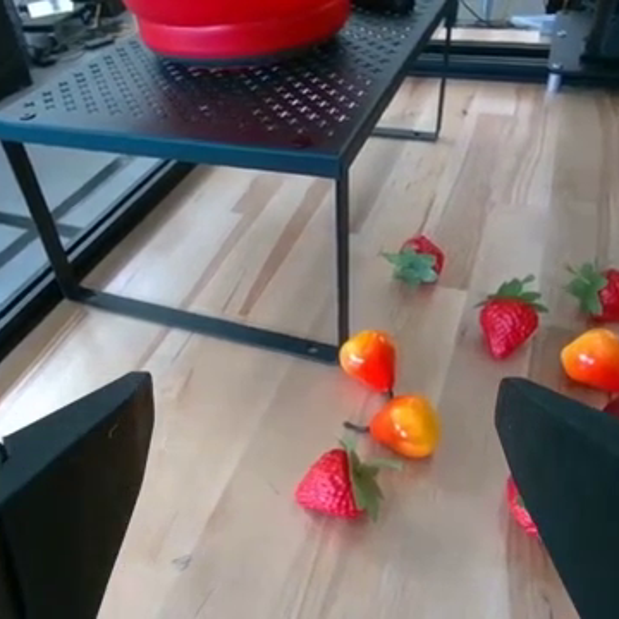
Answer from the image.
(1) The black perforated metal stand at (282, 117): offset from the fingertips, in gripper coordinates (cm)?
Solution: Left by 1.0 centimetres, up by 5.3 centimetres, forward by 20.9 centimetres.
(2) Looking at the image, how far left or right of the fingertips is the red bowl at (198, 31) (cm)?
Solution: Left by 5.9 centimetres.
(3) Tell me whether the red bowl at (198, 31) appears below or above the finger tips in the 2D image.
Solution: Above.
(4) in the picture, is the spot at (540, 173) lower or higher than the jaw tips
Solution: Higher.
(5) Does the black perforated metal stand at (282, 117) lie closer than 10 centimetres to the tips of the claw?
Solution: No.
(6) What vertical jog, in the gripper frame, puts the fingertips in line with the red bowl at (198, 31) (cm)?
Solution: Up by 10.0 centimetres.
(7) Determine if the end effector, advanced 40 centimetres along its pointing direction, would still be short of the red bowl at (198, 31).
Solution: No.
